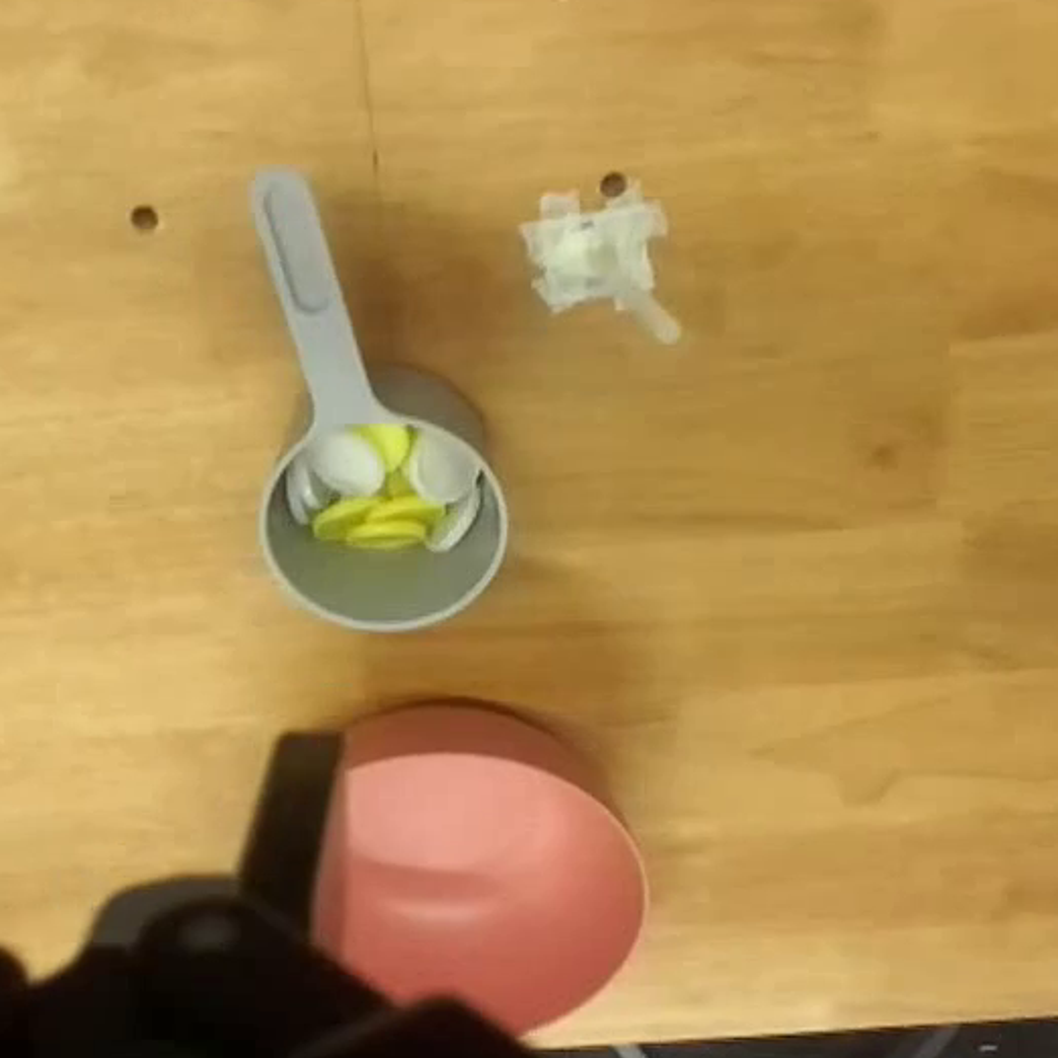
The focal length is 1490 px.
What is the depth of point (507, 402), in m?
0.55
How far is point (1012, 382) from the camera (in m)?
0.55
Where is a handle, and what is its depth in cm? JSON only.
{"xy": [282, 199], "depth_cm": 45.2}
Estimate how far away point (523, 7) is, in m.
0.47
